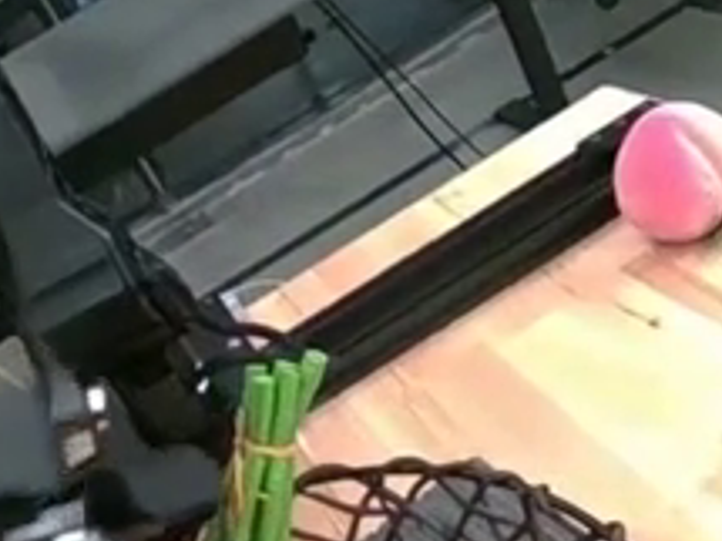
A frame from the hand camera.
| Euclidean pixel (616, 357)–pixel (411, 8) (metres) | 3.44 |
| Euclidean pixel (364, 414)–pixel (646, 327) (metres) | 0.17 |
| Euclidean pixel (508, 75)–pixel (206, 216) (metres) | 1.08 |
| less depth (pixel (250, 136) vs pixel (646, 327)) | pixel (646, 327) |
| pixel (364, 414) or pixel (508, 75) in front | pixel (364, 414) |
